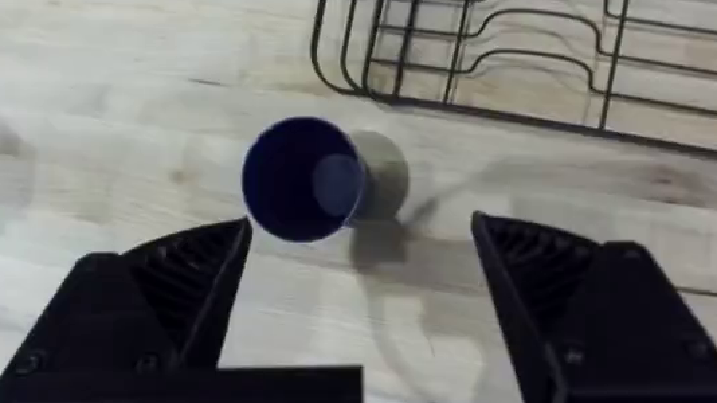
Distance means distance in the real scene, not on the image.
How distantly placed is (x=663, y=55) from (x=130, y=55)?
42.8cm

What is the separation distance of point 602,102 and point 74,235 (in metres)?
0.449

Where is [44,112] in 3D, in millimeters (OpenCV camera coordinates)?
(-288, -82, 446)

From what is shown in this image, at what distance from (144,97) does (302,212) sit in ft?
0.615

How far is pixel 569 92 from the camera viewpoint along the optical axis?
0.359 meters

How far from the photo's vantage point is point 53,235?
44.2cm

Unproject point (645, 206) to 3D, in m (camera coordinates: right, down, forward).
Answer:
(0.203, 0.003, 0.349)

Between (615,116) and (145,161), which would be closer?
(615,116)

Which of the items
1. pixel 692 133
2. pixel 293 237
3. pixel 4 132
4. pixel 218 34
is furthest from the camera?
pixel 4 132

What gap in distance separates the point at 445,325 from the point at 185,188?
0.240 meters

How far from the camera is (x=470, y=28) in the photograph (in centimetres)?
37.3

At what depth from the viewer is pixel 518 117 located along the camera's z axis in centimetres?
35.8

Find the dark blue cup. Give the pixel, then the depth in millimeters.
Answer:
(305, 179), 385 millimeters

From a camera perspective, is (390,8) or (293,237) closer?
(293,237)

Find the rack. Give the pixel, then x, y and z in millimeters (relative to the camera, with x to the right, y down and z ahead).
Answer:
(564, 30), at (152, -127, 360)

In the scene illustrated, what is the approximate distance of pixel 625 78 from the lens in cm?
35.2

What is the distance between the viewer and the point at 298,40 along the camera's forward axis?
40.0 centimetres

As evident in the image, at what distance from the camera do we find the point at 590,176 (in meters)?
0.356

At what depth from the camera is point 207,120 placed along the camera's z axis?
0.414 meters
